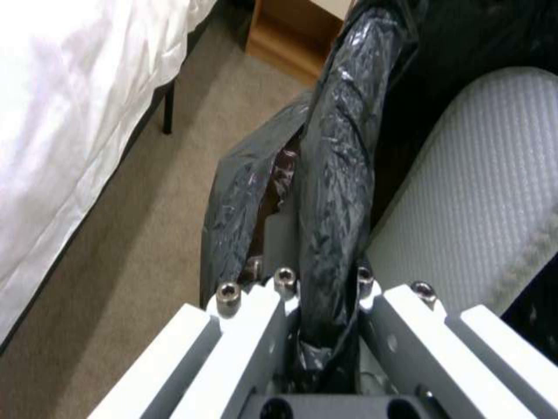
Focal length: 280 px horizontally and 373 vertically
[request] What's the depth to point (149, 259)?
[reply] roughly 67.8 centimeters
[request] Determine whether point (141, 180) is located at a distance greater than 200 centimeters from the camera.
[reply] no
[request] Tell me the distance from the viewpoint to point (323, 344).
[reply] roughly 9.1 centimeters
